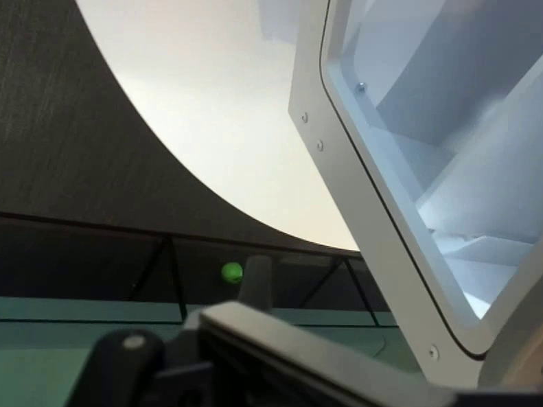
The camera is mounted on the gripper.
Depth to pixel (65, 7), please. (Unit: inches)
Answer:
41.6
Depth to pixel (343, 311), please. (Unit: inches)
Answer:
70.7
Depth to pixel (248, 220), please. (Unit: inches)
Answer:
66.0
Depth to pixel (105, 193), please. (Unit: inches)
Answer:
56.2
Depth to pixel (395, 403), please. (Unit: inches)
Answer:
3.1
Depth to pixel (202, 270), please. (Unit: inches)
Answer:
69.3
